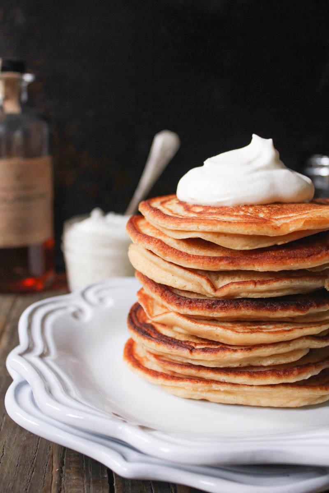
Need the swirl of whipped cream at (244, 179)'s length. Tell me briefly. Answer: My estimate is 6.4 cm.
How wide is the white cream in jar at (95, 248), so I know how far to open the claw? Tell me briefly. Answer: 5.7 cm wide.
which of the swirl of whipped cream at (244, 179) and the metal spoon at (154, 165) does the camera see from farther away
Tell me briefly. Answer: The metal spoon is further.
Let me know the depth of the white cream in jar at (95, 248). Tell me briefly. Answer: Approximately 52.1 cm.
